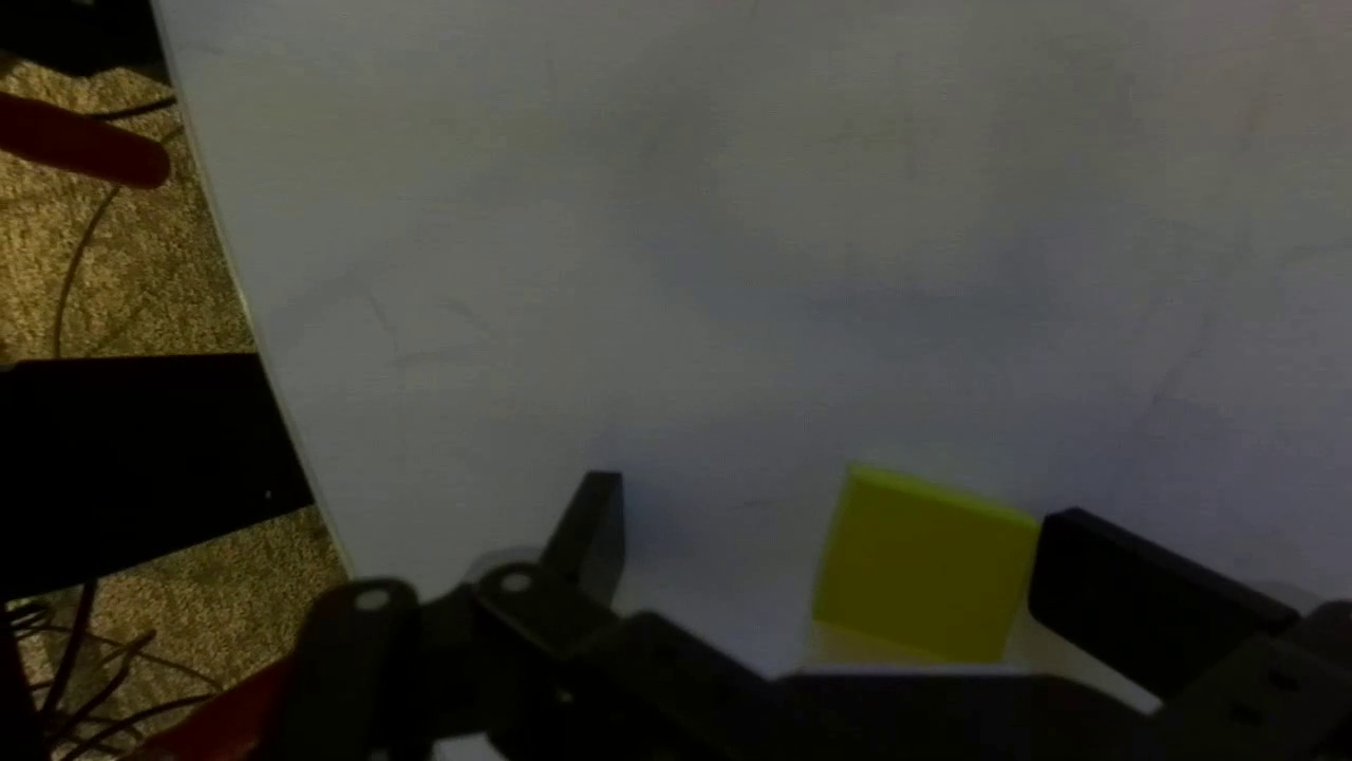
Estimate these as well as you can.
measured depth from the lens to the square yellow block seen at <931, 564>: 13.9 cm
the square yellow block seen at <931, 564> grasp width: 3.5 cm
